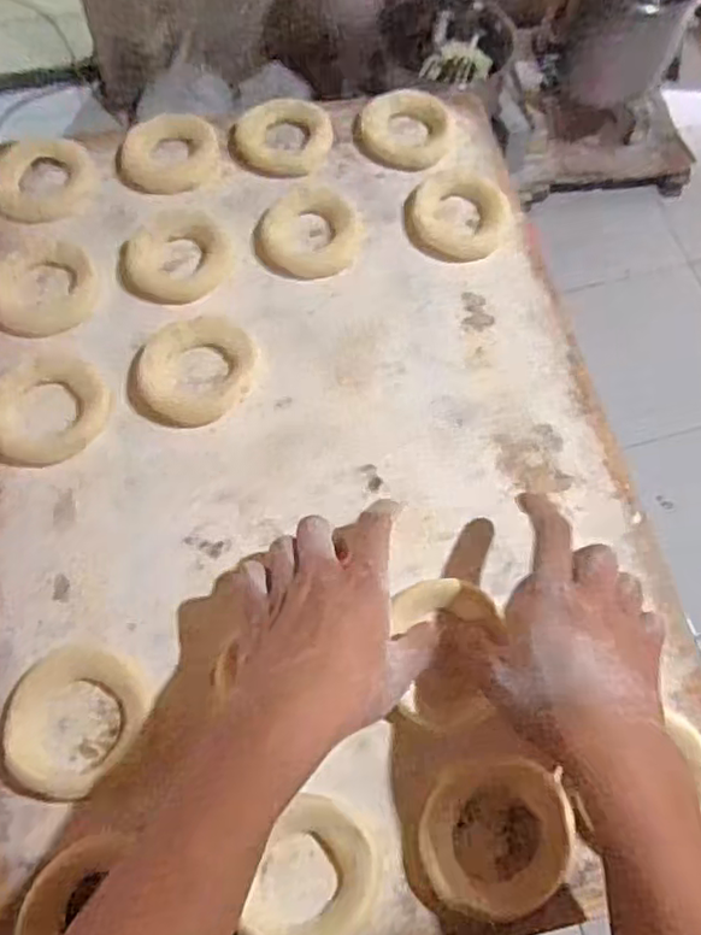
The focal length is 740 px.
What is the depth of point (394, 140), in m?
0.586
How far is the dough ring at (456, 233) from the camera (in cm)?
56.2
